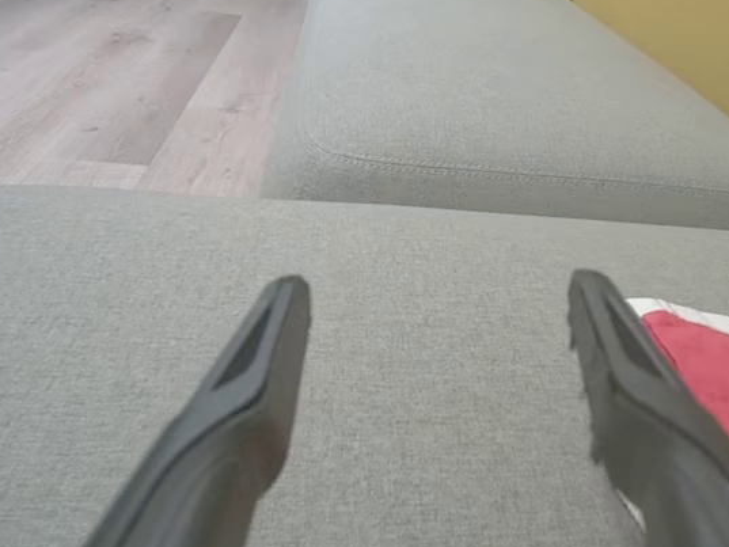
Does the spot at pixel x=37, y=130 fall at a range of less than 0.62 meters from the camera? True or false? false
Find the depth of the spot at pixel x=201, y=296. Answer in a sentence. The spot at pixel x=201, y=296 sits about 0.33 meters away.
How far does the spot at pixel x=84, y=151 lie from the point of view of this shot? Tell me briefly. Estimated at 1.29 meters.
Which of these two is further from the camera: the spot at pixel x=463, y=22, the spot at pixel x=209, y=160? Answer in a sentence. The spot at pixel x=209, y=160 is further.
The spot at pixel x=463, y=22 is how far from the spot at pixel x=201, y=296? Tell me briefly. ~0.74 meters
Of the spot at pixel x=273, y=521 and the spot at pixel x=15, y=7, which is a longer way from the camera? Answer in a sentence. The spot at pixel x=15, y=7 is more distant.
